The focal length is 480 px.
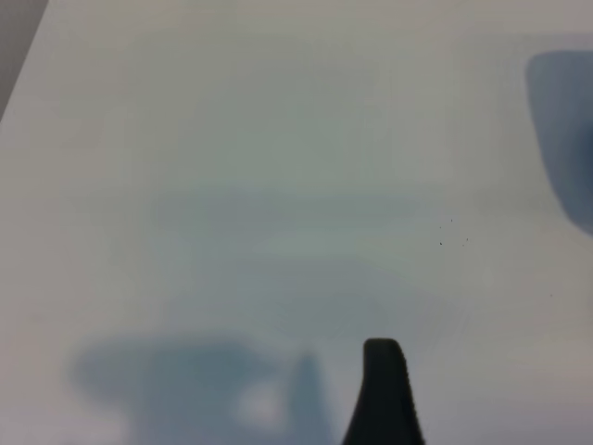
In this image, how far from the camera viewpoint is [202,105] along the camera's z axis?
0.40 m

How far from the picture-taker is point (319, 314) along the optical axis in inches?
12.11

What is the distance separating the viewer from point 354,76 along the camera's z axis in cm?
42.0

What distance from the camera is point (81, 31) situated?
0.45 metres

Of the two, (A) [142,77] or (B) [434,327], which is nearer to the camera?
(B) [434,327]

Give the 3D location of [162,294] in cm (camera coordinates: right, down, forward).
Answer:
(-9.2, 5.5, 31.5)

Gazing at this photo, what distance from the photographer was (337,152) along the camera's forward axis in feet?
1.24

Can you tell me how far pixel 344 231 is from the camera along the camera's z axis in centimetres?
34.0

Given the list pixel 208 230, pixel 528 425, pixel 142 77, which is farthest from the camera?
pixel 142 77

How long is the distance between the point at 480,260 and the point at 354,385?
0.12 m

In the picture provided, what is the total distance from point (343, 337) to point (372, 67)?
0.805 feet

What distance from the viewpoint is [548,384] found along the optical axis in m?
0.29

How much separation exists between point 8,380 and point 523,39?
48.5 cm

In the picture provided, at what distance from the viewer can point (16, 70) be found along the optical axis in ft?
1.39

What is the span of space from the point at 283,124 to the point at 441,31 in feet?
0.60

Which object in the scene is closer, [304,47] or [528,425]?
[528,425]

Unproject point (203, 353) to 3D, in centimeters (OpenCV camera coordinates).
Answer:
(-6.1, 8.8, 29.5)

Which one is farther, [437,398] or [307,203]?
[307,203]

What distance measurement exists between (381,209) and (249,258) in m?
0.10

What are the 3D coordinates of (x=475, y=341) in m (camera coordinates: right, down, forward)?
(0.108, 0.082, 0.299)

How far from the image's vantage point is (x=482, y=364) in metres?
0.29

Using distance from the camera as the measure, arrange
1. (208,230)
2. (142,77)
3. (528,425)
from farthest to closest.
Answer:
(142,77), (208,230), (528,425)

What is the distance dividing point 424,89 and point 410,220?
0.435 feet
